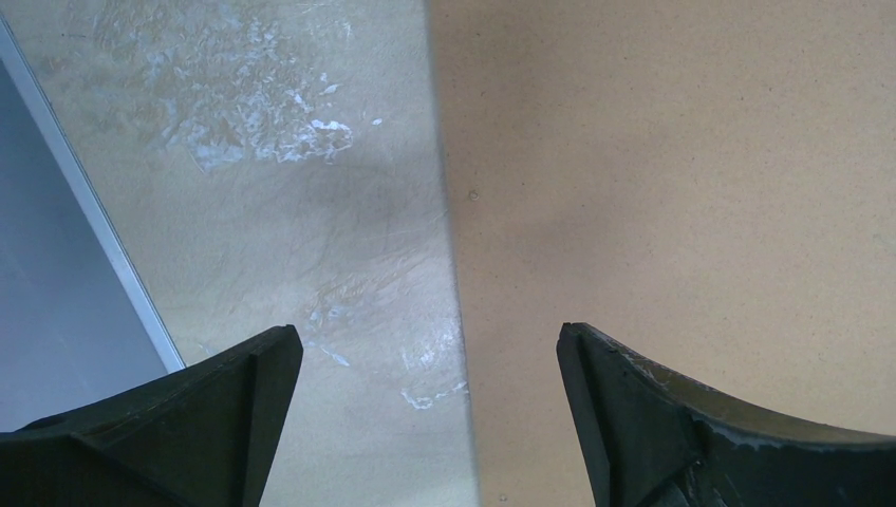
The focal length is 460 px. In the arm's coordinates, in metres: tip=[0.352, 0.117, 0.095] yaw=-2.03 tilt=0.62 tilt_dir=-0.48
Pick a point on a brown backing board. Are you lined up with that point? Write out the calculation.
Brown backing board: pixel (670, 129)
Spot straight below the gripper: (435, 273)
Offset right in the picture ≈ 0.112 m
Offset up in the picture ≈ 0.071 m
Picture right, in the arm's axes = (cos(yaw), sin(yaw)) = (cos(-2.03), sin(-2.03)) = (-0.443, -0.896)
Picture up, in the arm's axes = (-sin(yaw), cos(yaw)) = (0.896, -0.443)
Move = offset right × picture right + offset up × picture up = 0.112 × (-0.443, -0.896) + 0.071 × (0.896, -0.443) = (0.014, -0.132) m
Target = tip + move = (0.352, 0.117) + (0.014, -0.132) = (0.366, -0.015) m
Distance to move = √(0.014² + (-0.132)²) = 0.133 m
Lined up (within 0.02 m)? 0.133 ≥ 0.02, so no
